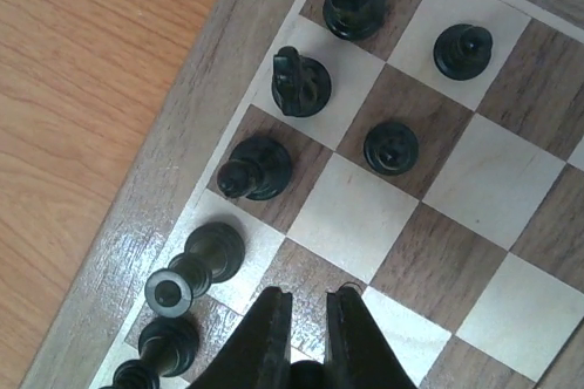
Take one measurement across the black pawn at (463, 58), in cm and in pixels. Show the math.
Real size ≈ 1.6 cm
Edges: (463, 24), (463, 80)
Apparent size = 80 - 24 = 56 px
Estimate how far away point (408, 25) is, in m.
0.134
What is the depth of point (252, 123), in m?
0.142
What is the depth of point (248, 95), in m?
0.142
